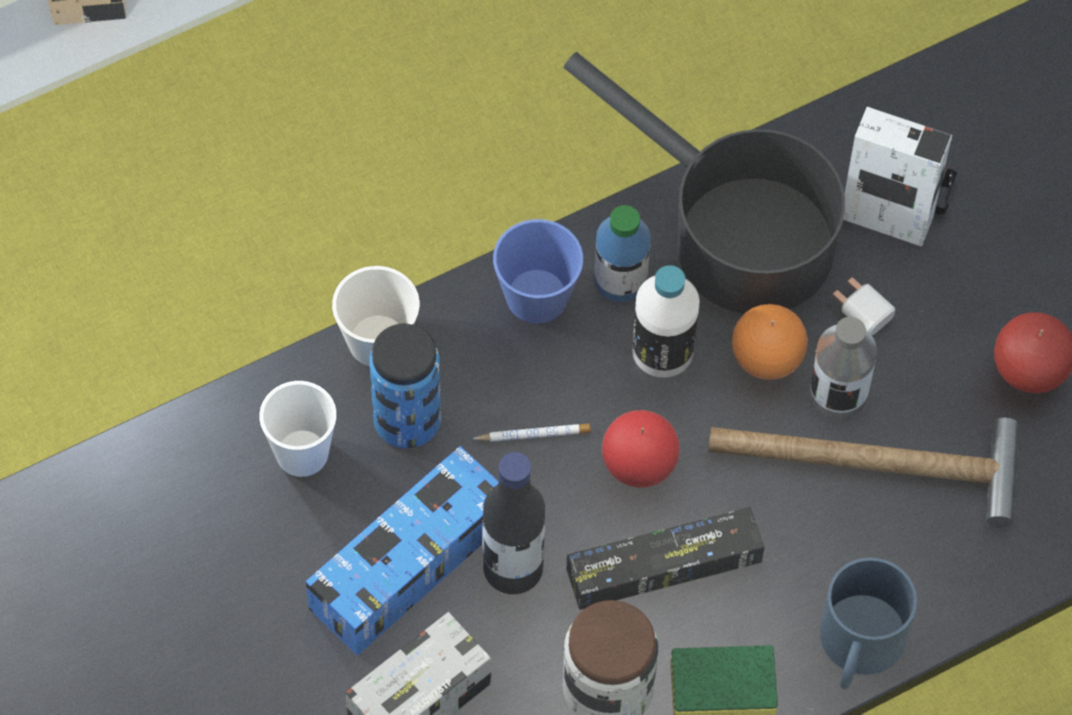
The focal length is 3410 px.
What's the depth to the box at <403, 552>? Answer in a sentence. The camera's distance to the box at <403, 552> comes out to 3.32m.
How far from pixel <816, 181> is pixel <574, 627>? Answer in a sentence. Pixel <574, 627> and pixel <816, 181> sit about 0.60m from each other.
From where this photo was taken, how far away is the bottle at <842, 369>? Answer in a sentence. The camera's distance to the bottle at <842, 369> comes out to 3.38m.
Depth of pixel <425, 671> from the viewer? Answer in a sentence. The camera's distance to pixel <425, 671> comes out to 3.26m.
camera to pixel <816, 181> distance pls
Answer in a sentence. Looking through the camera, pixel <816, 181> is about 3.54m away.
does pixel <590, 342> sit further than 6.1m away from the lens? No
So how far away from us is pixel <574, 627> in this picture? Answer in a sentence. Measured from the camera, pixel <574, 627> is 3.23m away.
